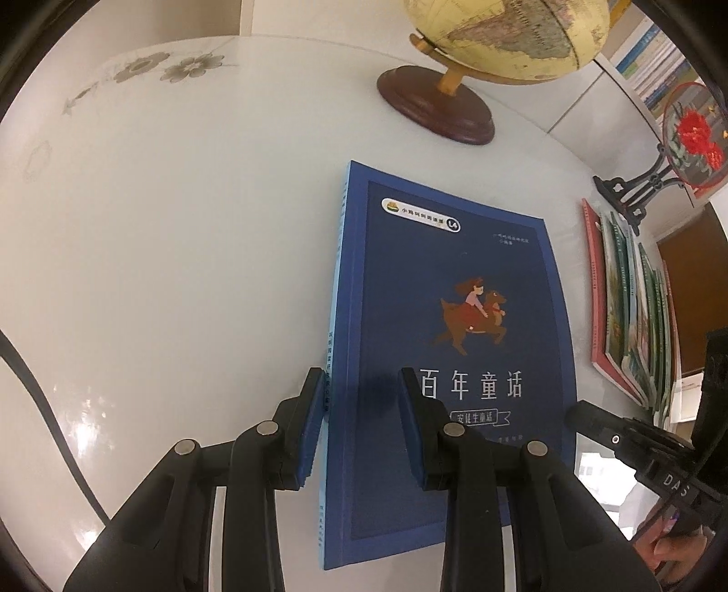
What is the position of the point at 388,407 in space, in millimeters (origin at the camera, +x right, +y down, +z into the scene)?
(13, 48, 124)

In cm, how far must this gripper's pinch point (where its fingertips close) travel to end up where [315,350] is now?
2.4

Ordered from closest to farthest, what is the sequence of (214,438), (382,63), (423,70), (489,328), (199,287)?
1. (214,438)
2. (199,287)
3. (489,328)
4. (423,70)
5. (382,63)

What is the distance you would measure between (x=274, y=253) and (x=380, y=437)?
107 mm

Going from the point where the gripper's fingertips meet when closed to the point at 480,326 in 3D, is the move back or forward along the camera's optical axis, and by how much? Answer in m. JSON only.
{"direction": "forward", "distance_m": 0.020}

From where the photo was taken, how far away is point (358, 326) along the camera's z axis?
134mm

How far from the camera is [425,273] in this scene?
0.15m

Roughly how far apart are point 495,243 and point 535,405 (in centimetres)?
11.2

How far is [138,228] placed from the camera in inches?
4.97

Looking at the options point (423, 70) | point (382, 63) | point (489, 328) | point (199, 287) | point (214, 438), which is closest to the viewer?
point (214, 438)

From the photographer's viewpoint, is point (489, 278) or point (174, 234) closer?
point (174, 234)

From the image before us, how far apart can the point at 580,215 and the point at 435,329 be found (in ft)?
0.94

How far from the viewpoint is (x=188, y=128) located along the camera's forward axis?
0.517 ft

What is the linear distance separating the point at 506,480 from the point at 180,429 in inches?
5.33

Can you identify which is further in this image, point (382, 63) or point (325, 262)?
point (382, 63)

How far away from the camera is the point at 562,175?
276 millimetres

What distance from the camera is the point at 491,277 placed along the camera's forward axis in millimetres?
164

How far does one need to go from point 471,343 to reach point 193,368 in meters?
0.14

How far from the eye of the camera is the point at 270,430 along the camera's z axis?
0.250ft

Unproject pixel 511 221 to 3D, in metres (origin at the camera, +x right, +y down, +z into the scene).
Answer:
(0.117, -0.064, 0.188)

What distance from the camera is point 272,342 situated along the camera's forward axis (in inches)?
5.06

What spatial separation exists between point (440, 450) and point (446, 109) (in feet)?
0.90

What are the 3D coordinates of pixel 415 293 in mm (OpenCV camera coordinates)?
(29, -5, 147)

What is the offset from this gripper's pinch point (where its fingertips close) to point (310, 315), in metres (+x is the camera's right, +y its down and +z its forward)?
(-0.025, -0.029, 0.007)

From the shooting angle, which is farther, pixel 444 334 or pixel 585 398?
pixel 585 398

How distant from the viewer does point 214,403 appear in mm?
112

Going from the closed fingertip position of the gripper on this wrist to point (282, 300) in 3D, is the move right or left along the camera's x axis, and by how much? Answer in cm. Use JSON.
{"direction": "left", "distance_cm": 3.9}
